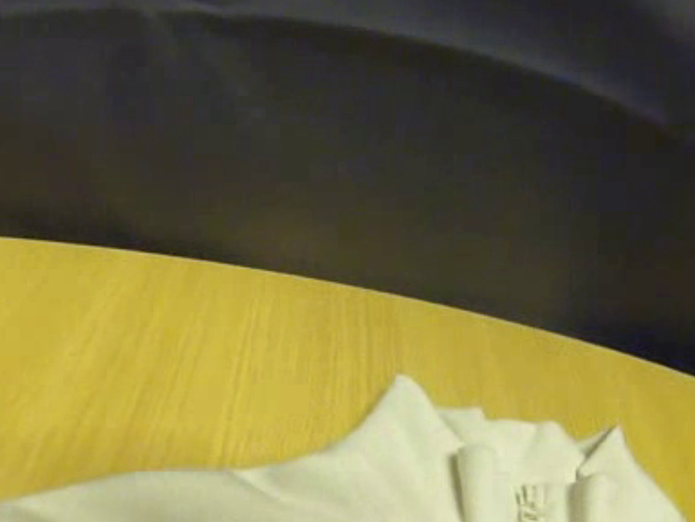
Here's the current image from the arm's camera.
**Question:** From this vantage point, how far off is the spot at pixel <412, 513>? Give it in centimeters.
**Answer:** 23 cm

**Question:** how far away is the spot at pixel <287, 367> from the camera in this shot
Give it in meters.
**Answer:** 0.31 m

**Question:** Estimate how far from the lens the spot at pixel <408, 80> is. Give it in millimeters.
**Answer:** 335 mm

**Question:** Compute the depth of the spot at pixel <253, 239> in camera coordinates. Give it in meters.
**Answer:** 0.39 m

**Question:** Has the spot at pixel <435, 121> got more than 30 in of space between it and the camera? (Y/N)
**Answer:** N

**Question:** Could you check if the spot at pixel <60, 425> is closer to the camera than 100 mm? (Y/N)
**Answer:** N

